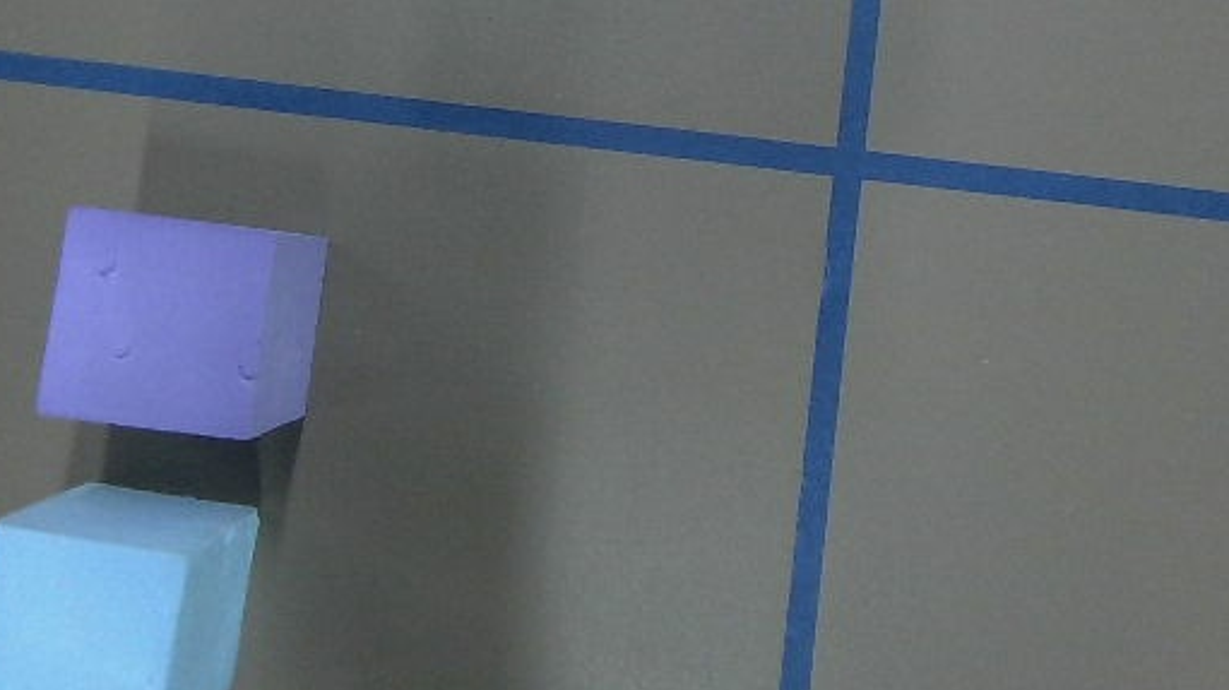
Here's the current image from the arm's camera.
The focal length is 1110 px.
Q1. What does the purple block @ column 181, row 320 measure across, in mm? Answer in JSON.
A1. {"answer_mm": 78}

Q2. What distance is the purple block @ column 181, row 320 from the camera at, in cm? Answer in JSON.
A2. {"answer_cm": 31.7}

